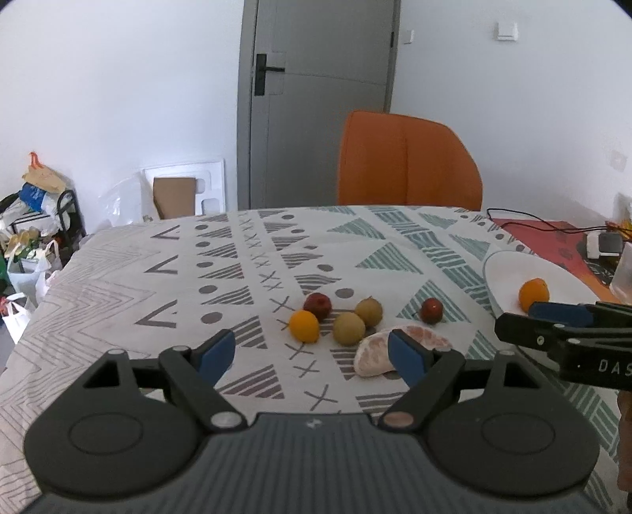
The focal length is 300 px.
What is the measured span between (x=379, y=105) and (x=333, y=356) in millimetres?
1689

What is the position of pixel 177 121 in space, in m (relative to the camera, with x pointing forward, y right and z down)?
(1.277, -0.704, -0.739)

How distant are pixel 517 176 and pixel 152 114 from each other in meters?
1.671

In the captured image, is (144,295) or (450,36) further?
(450,36)

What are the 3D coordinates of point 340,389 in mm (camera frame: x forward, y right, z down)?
(197, 19, 90)

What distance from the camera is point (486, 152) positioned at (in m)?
0.957

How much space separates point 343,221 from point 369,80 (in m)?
1.434

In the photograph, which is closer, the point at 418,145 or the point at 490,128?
the point at 418,145

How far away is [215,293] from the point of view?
0.877 ft

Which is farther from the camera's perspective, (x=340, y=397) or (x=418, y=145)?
(x=418, y=145)

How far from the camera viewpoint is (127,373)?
7.1 centimetres

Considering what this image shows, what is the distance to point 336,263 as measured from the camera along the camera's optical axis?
32.8 centimetres

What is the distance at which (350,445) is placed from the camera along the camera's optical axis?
5.1 cm

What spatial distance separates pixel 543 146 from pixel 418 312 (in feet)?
2.963

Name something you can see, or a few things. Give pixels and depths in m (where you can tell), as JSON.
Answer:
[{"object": "bench", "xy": [119, 277], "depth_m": 0.277}, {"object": "peeled citrus segment", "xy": [419, 336]}]

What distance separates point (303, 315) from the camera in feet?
0.759

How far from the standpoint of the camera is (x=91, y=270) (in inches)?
11.09

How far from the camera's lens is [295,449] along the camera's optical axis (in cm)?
5.0
